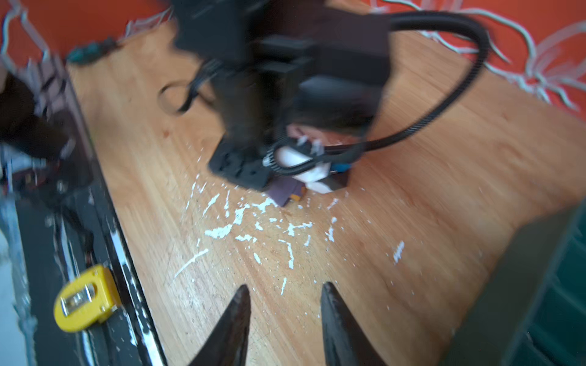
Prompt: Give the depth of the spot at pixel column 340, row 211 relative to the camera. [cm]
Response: 29.9 cm

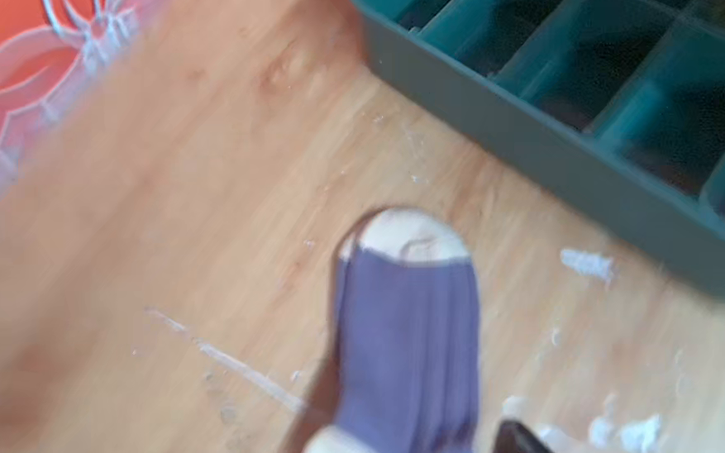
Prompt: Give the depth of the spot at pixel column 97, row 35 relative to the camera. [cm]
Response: 49.0 cm

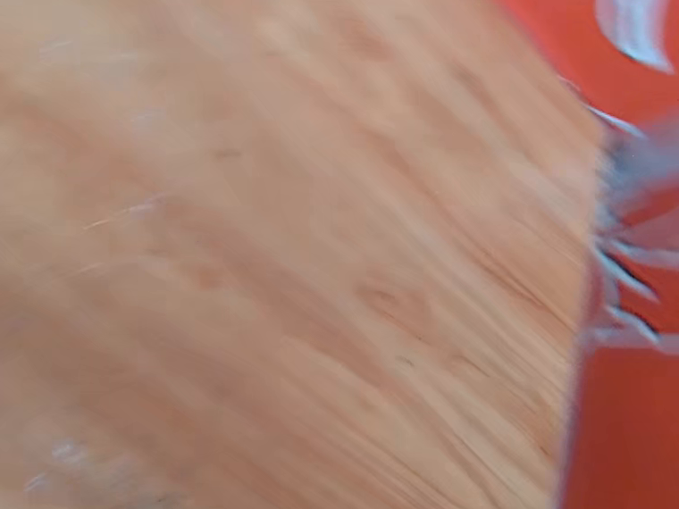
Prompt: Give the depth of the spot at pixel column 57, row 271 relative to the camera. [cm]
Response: 23.2 cm

